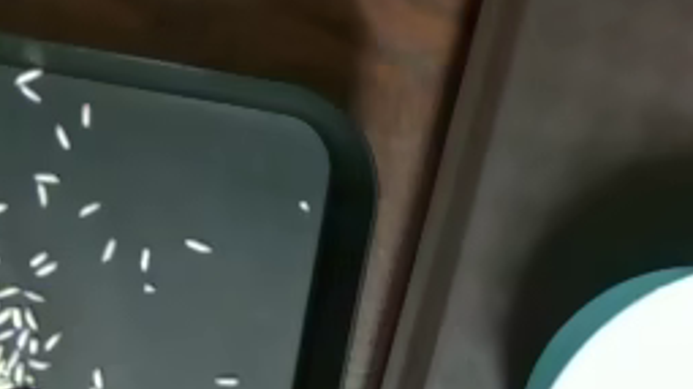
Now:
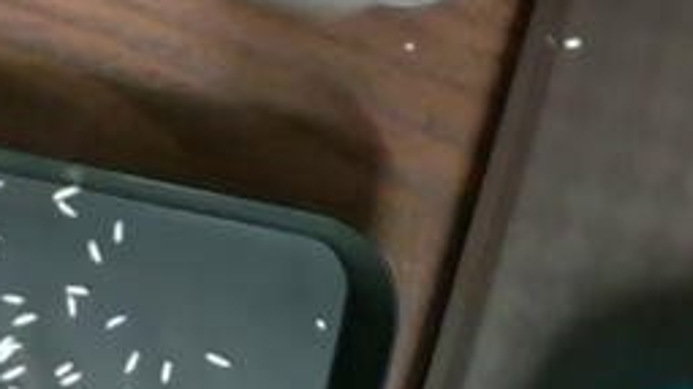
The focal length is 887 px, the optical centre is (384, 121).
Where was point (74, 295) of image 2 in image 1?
[44, 183]
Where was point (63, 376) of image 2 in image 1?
[38, 267]
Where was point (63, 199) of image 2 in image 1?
[26, 83]
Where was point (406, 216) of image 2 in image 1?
[390, 90]
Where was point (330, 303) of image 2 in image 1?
[312, 184]
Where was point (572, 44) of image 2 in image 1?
out of view
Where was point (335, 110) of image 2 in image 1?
out of view
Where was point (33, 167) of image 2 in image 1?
out of view
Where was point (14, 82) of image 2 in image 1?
out of view
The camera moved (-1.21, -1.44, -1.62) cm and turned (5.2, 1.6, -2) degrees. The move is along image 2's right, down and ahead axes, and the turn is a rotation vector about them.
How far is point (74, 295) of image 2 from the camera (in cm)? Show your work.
Match in image 1: (44, 183)
Lens distortion: small
Corrected for the turn = (44, 183) rotated by (-5.2, -1.6, 2) degrees = (8, 253)
Shift in x = 8 − 74 = -66 px
Pixels from centre = 8 − 384 = -376 px
Depth = (focal length × move right − pixels from centre × move ahead) ÷ shift = (887 × (-1.21) − (-376) × (-1.62)) ÷ (-66) = (-1073.27 − 609.12) ÷ (-66) = -1682.39 ÷ (-66) = 25.5 cm
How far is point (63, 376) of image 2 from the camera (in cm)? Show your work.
Match in image 1: (38, 267)
Lens distortion: small
Corrected for the turn = (38, 267) rotated by (-5.2, -1.6, 2) degrees = (-4, 340)
Shift in x = -4 − 63 = -67 px
Pixels from centre = -4 − 384 = -388 px
Depth = (focal length × move right − pixels from centre × move ahead) ÷ shift = (887 × (-1.21) − (-388) × (-1.62)) ÷ (-67) = (-1073.27 − 628.56) ÷ (-67) = -1701.83 ÷ (-67) = 25.4 cm
